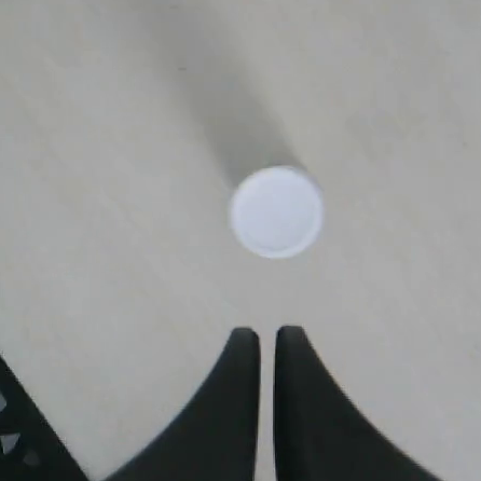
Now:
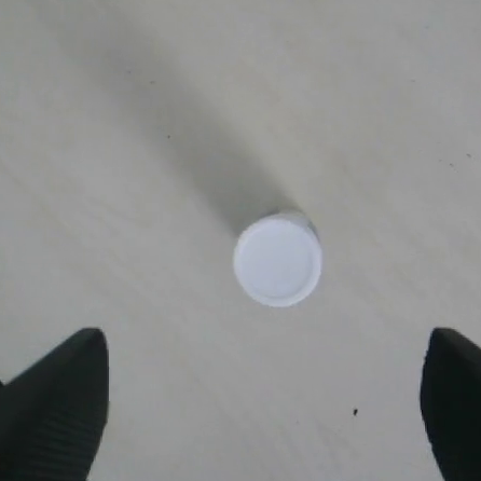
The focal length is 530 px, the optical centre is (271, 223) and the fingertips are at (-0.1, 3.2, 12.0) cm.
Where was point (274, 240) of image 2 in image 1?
[280, 191]
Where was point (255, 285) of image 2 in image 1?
[248, 231]
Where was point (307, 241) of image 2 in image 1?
[314, 196]
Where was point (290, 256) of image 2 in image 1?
[294, 209]
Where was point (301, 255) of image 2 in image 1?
[305, 209]
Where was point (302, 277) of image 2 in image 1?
[299, 233]
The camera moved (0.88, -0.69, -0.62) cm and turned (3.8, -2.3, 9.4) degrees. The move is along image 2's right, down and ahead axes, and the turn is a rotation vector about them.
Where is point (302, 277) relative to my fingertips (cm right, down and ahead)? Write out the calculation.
In image 1: (299, 233)
Lens distortion: small
Without the rotation = (299, 233) rotated by (-3.8, 2.3, -9.4) degrees = (325, 262)
Parallax in x = 325 - 302 = 23 px
Pixels from centre = 325 - 271 = 54 px
Depth = (focal length * move right - pixels from centre * move ahead) / parallax = (530 * 0.88 - 54 * (-0.62)) / 23 = (466.4 - (-33.48)) / 23 = 499.88 / 23 = 21.7 cm
Right of the camera = (x - centre x) * depth / focal length = (302 - 271) * 21.7 / 530 = 1.3 cm
Down from the camera = (y - centre y) * depth / focal length = (277 - 223) * 21.7 / 530 = 2.2 cm
From the fingertips = (right, down, depth) - fingertips = (1.3, 2.2, 21.7) - (-0.1, 3.2, 12.0) = (1.4, -1.0, 9.7) cm
Between the fingers? no
